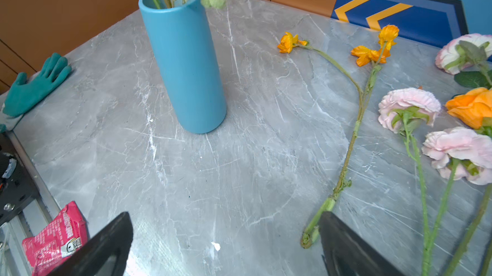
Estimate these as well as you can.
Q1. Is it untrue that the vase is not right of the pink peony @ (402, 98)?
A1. No

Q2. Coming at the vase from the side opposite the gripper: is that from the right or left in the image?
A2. Left

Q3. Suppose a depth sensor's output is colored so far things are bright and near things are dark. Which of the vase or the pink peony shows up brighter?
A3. The pink peony

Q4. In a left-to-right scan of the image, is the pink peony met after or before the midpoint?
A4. After

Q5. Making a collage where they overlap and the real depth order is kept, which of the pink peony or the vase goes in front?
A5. The vase

